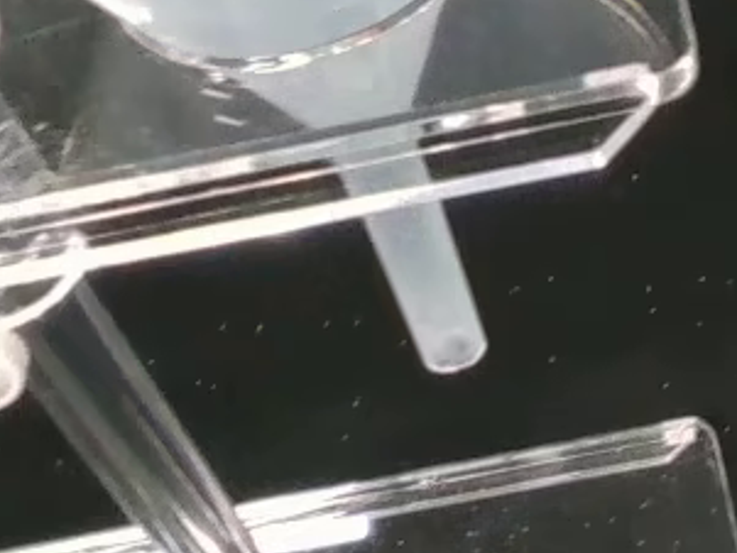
What distance separates the point at x=632, y=226 from the camera? (in metres) Roughly is fine. Reply in plain English.
The point at x=632, y=226 appears at a camera distance of 0.39 m.
What distance separates the point at x=650, y=20 from the camera? (in metres) Roughly is fine. Reply in plain English.
The point at x=650, y=20 appears at a camera distance of 0.16 m.
What distance separates the point at x=459, y=184 from the camera? (in metres) Roughly is fine. Reply in plain English.
The point at x=459, y=184 appears at a camera distance of 0.16 m.
What distance separates the point at x=143, y=228 from the camera? (in metres) Roughly is fine. Reply in plain English.
The point at x=143, y=228 appears at a camera distance of 0.17 m.
What distance separates the point at x=456, y=221 from the camera? (in metres) Roughly is fine. Reply in plain English.
The point at x=456, y=221 appears at a camera distance of 0.41 m.
What distance separates the point at x=432, y=165 from the camera? (in metres) Roughly is fine. Reply in plain English.
The point at x=432, y=165 appears at a camera distance of 0.16 m.
Find the depth of the point at x=321, y=299. (in metres) Roughly is fine. Reply in plain English.
Looking through the camera, the point at x=321, y=299 is about 0.40 m away.
The point at x=632, y=226 and the point at x=459, y=184: distance? (in metres) Roughly is fine. Reply in plain English.
The point at x=632, y=226 and the point at x=459, y=184 are 0.23 m apart.
